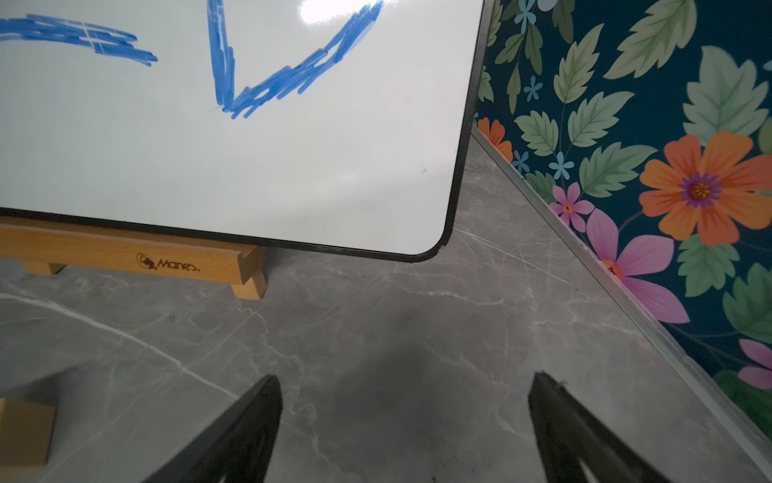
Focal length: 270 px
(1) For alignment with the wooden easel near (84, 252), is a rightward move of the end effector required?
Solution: No.
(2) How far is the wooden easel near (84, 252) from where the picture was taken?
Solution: 0.164 m.
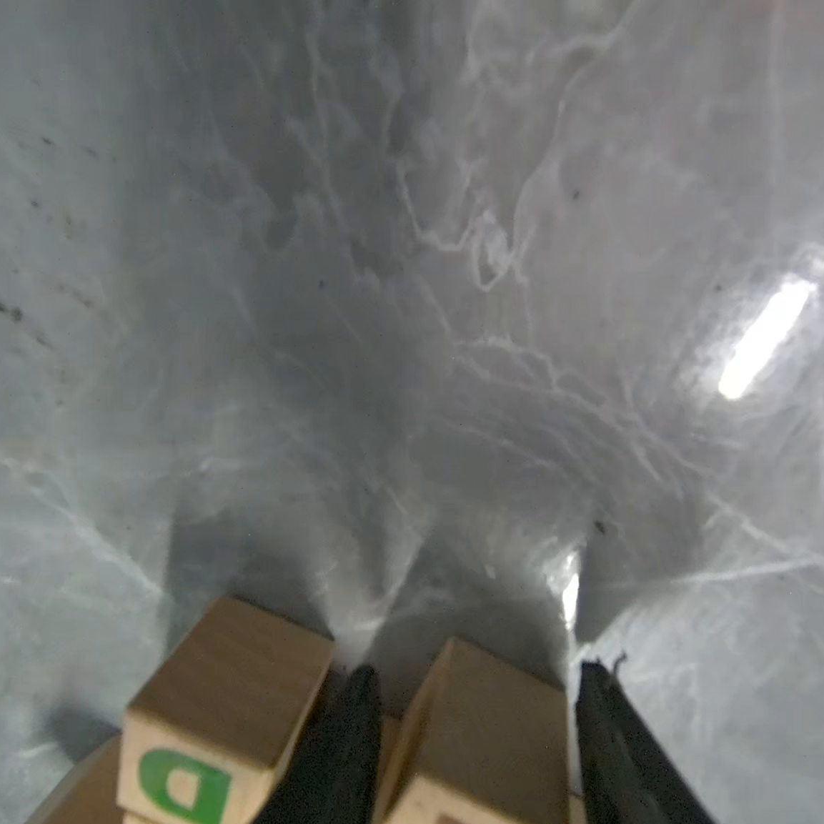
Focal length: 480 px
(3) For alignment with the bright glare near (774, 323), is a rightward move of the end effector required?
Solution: Yes.
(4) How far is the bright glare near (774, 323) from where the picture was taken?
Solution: 0.075 m.
